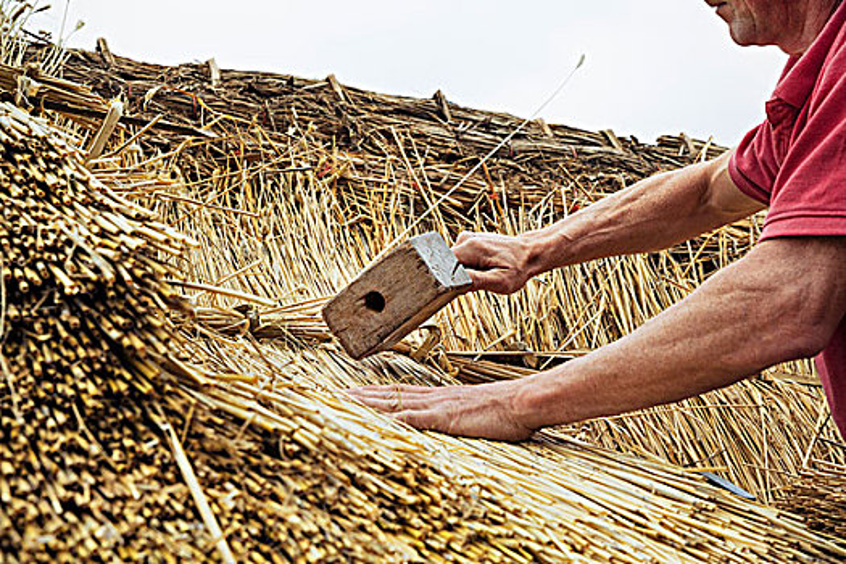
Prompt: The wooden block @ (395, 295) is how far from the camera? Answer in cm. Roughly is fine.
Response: 135 cm or so.

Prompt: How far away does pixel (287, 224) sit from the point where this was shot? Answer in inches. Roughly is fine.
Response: It's 69 in away.

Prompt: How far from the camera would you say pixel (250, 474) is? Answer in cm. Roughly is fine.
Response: Maybe 103 cm.

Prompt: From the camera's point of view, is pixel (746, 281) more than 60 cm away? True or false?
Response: True

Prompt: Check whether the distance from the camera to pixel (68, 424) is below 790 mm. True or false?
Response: False

